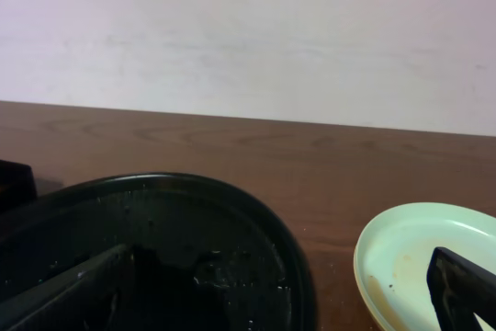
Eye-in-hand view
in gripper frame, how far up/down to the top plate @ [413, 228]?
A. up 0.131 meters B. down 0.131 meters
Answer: B
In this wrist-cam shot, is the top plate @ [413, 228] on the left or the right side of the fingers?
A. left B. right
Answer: B
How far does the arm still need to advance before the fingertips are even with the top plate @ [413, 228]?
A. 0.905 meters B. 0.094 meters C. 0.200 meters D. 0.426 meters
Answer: C
